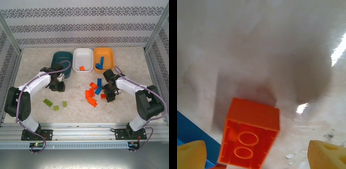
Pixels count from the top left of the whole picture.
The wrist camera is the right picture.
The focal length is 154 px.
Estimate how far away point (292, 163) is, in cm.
14.3
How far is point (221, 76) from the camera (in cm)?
9.7
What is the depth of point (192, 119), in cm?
12.2
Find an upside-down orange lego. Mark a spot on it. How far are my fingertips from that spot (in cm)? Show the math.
Where the fingertips would meet: pixel (257, 147), depth ≈ 9.3 cm
Upside-down orange lego: pixel (250, 139), depth ≈ 9.8 cm
Forward = object depth − fingertip depth = 9.8 − 9.3 = 0.5 cm
Right of the fingertips ≈ -0.4 cm
Down from the fingertips ≈ -0.3 cm
Distance = √(forward² + right² + down²) = √(0.5² + (-0.4)² + (-0.3)²) = 0.7 cm
